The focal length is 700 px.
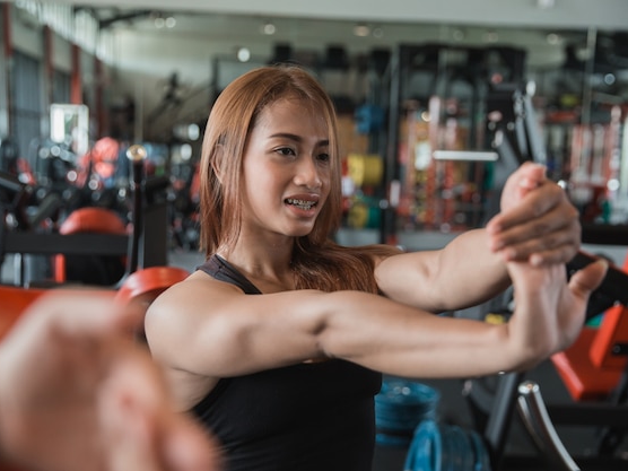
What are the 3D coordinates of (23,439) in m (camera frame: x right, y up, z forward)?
(-0.14, -0.10, 0.32)

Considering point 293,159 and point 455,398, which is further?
point 455,398

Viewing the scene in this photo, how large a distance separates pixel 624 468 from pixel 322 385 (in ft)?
8.49

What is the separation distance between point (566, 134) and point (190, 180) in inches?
229

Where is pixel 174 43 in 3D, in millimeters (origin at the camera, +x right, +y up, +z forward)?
(-1997, 2748, 9924)

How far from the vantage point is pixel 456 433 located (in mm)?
2962

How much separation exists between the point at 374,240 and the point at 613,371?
5.65m

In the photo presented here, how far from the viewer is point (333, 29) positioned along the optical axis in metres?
9.46

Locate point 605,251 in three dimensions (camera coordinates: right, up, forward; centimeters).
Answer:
(339, -18, 816)

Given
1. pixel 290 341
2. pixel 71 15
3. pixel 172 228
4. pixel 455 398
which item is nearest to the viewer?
pixel 290 341

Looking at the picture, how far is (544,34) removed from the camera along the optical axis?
956 centimetres

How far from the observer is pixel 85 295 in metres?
0.34

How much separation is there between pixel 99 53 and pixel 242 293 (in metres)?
10.7

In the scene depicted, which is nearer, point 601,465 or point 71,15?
point 601,465

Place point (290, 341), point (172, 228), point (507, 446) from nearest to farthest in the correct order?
point (290, 341), point (507, 446), point (172, 228)

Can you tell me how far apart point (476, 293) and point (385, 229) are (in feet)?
21.5

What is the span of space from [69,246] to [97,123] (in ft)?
32.3

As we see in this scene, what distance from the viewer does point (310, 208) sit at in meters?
1.22

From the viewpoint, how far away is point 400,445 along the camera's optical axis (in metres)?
3.65

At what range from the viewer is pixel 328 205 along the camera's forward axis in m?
1.37

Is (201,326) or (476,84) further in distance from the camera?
(476,84)

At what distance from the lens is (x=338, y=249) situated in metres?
1.39

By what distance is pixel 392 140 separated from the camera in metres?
9.01
